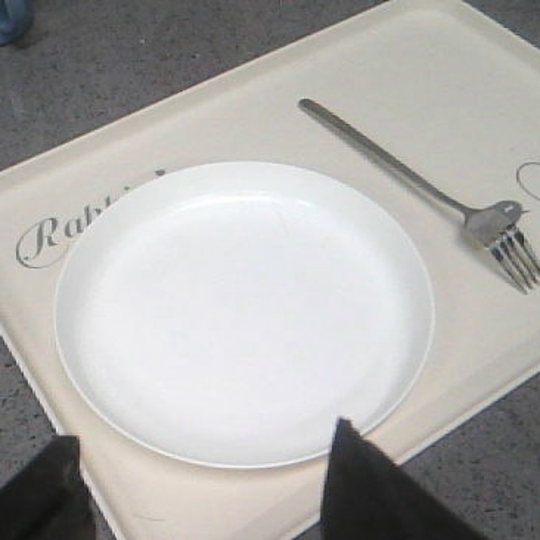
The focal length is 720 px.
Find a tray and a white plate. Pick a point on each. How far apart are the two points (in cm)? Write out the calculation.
Tray: pixel (539, 139), depth: about 42.9 cm
White plate: pixel (244, 306), depth: about 36.9 cm
Offset across the image: about 20.2 cm
Depth offset = 42.9 - 36.9 = 6.0 cm
Total distance = sqrt(offset across the image^2 + depth offset^2) = sqrt(20.2^2 + 6.0^2) = 21.1 cm
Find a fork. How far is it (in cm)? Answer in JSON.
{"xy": [493, 225], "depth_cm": 38.0}
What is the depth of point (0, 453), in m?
0.33
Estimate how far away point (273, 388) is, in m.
0.34
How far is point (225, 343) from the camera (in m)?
0.36
